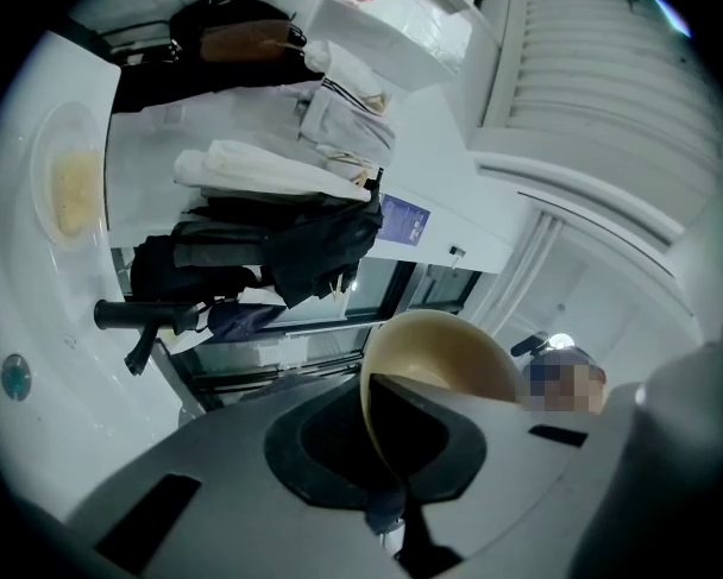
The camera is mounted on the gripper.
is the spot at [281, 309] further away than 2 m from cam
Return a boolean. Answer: false
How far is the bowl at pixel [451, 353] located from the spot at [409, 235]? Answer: approx. 1.33 m
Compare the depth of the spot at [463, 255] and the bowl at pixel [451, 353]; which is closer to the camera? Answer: the bowl at pixel [451, 353]
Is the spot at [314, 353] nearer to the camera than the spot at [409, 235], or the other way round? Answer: the spot at [409, 235]
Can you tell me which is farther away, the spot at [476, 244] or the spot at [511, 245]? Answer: the spot at [511, 245]
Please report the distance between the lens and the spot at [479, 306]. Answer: approx. 3.21 m
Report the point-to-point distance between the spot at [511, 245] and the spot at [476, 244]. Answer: approx. 1.38 m
